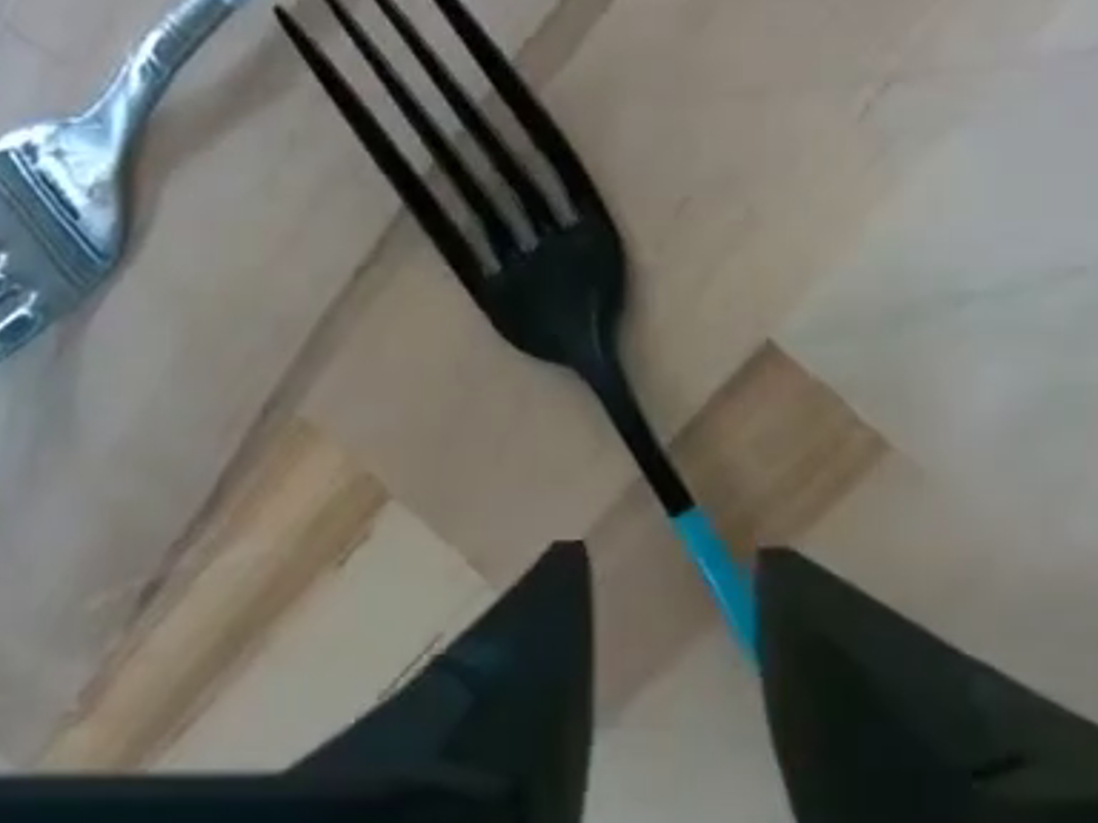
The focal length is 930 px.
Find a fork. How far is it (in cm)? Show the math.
Location: (547, 284)
Edge pixels: (505, 337), (621, 254)
Size in the image = sqrt((621 - 505)**2 + (337 - 254)**2) = 143 px
Real size ~ 2.0 cm
Depth = focal length * real size / size in the image = 930 * 2.0 / 143 = 13.0 cm
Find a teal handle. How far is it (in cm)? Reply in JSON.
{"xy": [727, 575], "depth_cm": 12.9}
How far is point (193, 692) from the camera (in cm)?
15.0
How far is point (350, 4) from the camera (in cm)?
12.6
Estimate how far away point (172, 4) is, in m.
0.130
